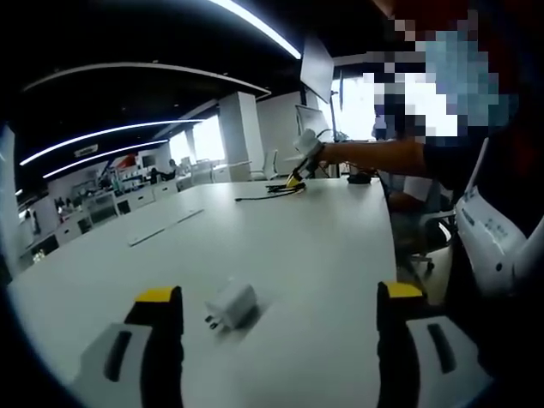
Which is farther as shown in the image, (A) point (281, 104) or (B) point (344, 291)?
(A) point (281, 104)

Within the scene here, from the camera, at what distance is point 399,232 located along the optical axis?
73.6cm

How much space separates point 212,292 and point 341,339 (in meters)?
0.17

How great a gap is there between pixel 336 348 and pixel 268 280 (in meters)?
0.13

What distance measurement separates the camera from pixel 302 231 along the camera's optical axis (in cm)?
35.5

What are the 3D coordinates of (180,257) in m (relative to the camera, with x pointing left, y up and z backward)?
(0.183, -0.107, -0.318)

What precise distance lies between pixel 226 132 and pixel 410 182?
15.188ft

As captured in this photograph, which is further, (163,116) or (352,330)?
(163,116)

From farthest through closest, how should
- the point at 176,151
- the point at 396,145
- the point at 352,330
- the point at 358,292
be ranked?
the point at 176,151 → the point at 396,145 → the point at 358,292 → the point at 352,330

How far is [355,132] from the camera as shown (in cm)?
402.3

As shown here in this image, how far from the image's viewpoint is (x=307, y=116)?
0.93m

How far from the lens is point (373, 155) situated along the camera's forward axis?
42.6cm

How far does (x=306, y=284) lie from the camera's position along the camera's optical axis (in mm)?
212

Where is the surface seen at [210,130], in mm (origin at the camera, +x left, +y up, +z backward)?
(2049, 2434, -5444)

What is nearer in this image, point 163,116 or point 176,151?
point 163,116

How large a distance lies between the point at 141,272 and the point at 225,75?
4.01m

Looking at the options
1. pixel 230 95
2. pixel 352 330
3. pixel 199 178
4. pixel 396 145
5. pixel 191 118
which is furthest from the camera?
pixel 191 118

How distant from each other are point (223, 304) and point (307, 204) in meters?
0.40

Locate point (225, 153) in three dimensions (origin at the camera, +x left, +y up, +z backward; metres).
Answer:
(1.282, 1.371, -4.720)

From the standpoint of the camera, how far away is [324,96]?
1.00 metres

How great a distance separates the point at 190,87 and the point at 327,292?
4.51 m

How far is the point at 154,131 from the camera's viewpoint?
5251 millimetres

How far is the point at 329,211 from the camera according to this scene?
17.09 inches
